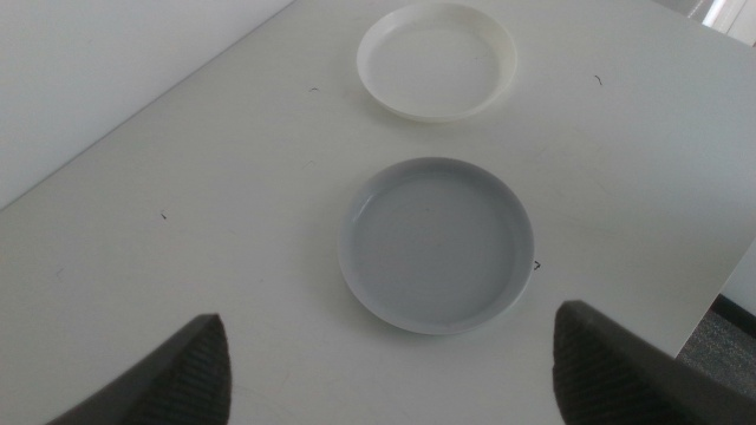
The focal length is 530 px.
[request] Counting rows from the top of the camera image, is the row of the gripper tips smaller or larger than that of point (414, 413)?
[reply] smaller
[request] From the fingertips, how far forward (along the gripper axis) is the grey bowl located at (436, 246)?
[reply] about 37.7 centimetres
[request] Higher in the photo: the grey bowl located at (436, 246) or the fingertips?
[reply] the grey bowl located at (436, 246)
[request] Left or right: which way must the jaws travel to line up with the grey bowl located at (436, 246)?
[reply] right
